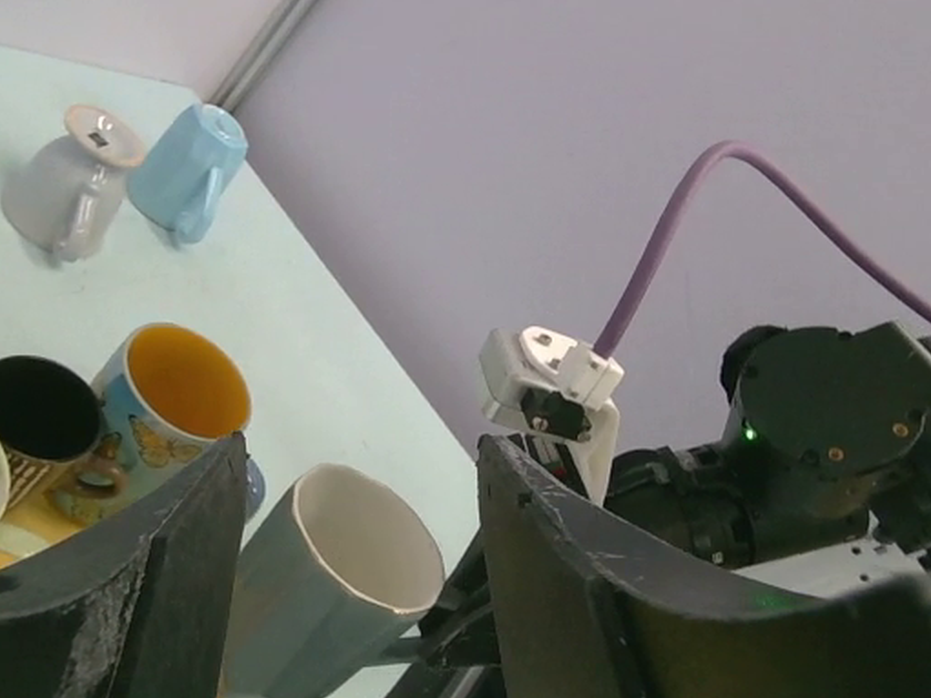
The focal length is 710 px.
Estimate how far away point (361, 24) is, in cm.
88.9
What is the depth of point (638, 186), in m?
0.775
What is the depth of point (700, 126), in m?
0.737
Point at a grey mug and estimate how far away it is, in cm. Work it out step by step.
Location: (328, 596)
Opposite edges: (251, 539), (371, 658)
Span in pixels = √((371 - 251)² + (658 - 539)²) = 169 px
Real span ≈ 7.4 cm
Depth = focal length · real span / span in pixels = 710 · 7.4 / 169 = 31.1 cm
